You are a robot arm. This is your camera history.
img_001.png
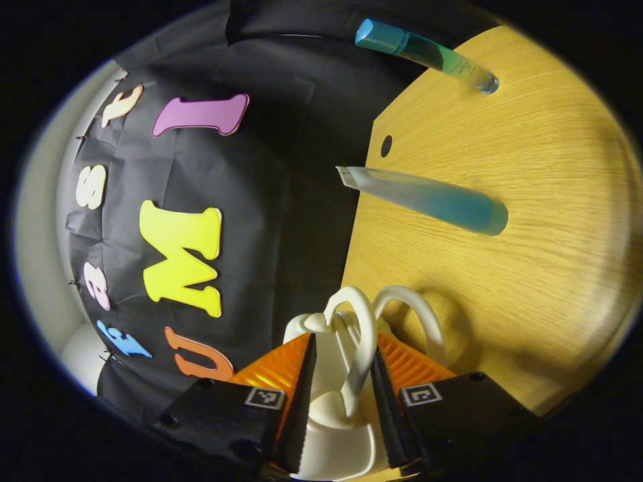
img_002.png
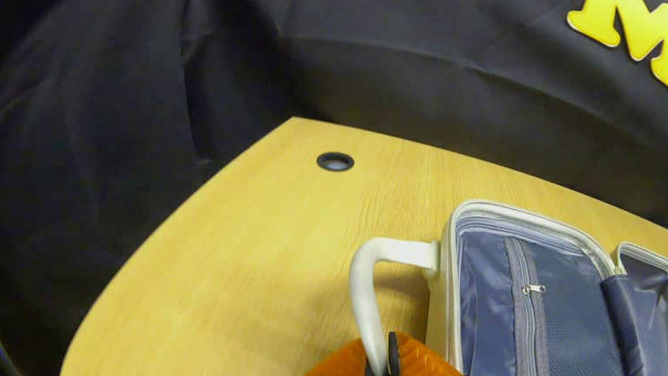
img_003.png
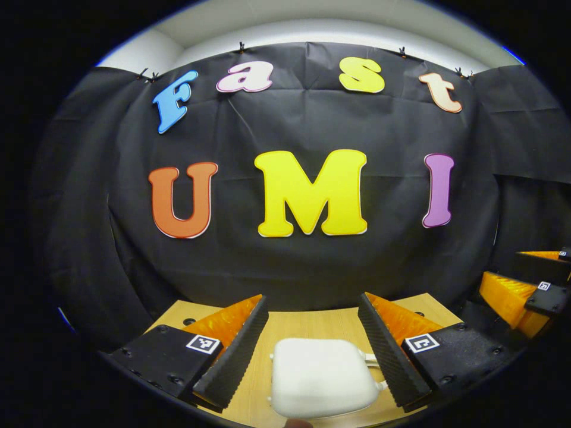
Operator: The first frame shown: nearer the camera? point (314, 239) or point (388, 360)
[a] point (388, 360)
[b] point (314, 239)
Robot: a
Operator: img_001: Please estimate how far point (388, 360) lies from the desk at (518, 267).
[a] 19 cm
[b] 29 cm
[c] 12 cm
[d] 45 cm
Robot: c
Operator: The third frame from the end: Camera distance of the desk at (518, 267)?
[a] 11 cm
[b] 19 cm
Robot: a
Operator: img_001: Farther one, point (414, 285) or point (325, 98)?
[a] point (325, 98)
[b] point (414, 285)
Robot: a
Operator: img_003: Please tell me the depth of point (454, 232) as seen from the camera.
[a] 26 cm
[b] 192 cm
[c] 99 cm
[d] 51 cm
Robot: d
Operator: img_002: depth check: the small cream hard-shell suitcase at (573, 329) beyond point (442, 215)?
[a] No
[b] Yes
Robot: a
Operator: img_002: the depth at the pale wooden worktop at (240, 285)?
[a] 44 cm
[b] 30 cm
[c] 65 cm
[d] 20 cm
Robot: d
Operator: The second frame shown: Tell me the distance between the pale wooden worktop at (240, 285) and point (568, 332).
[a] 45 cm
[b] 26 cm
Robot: b
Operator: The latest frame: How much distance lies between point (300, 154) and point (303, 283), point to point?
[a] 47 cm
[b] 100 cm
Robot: a
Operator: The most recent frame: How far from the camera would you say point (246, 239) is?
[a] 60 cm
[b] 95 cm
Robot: a
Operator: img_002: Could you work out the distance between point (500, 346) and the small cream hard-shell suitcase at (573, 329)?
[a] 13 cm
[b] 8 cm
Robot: b
